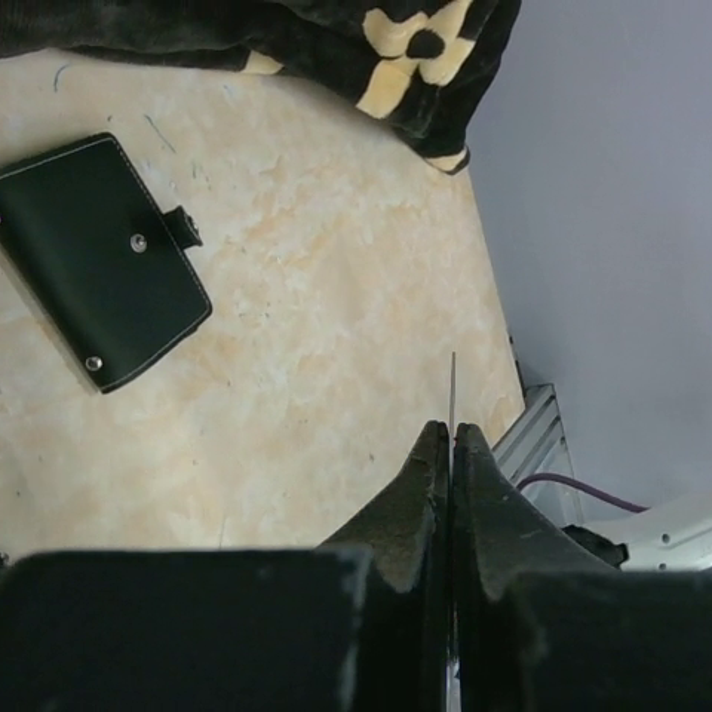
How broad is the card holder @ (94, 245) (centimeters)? about 10.4 cm
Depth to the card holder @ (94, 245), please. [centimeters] about 29.7 cm
